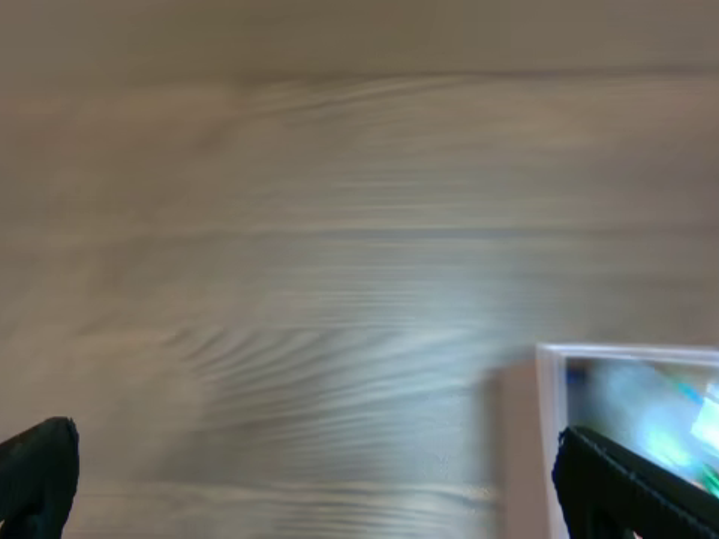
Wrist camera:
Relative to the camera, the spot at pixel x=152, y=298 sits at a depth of 41.3cm.
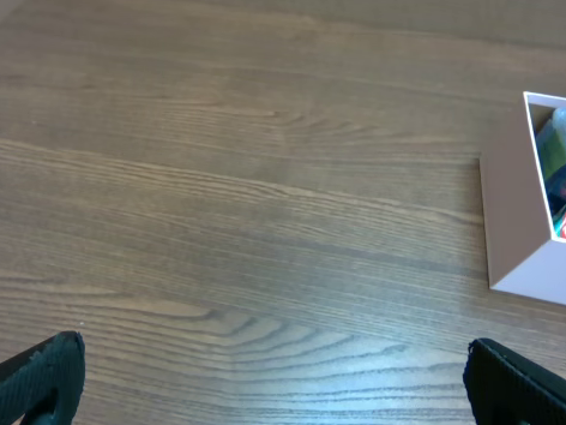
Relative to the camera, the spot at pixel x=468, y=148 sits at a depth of 50.2cm.
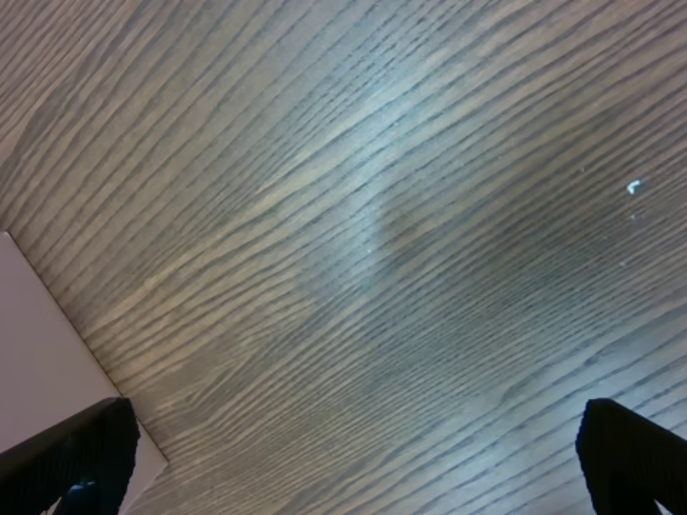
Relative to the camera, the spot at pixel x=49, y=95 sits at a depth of 27.1cm.
